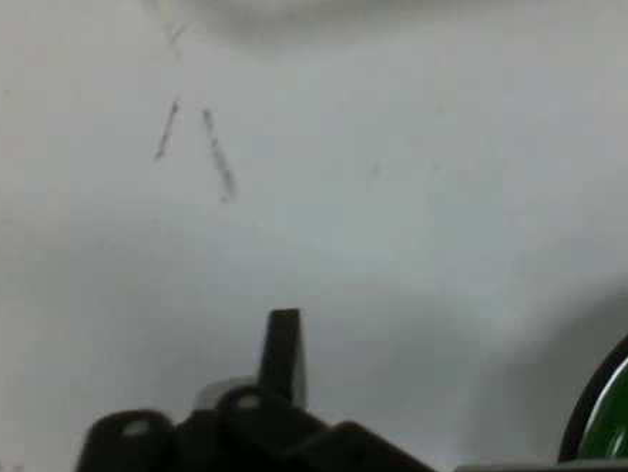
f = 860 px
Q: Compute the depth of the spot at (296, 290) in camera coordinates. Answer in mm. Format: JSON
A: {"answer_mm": 316}
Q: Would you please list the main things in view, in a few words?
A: Black gripper, pale marked surface, dark-rimmed green object.
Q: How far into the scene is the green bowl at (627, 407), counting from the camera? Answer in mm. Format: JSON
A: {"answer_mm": 265}
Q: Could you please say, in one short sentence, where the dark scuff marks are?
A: The dark scuff marks are on the pale surface, beyond the tip of the black gripper.
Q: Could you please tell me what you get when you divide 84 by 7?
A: It is 12.
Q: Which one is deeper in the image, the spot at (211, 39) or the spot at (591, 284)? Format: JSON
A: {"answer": "spot at (211, 39)"}
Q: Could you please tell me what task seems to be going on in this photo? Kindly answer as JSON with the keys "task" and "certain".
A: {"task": "unclear; a gripper is over a pale surface and is not visibly holding anything", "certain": false}
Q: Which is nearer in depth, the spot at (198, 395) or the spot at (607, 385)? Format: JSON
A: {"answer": "spot at (607, 385)"}
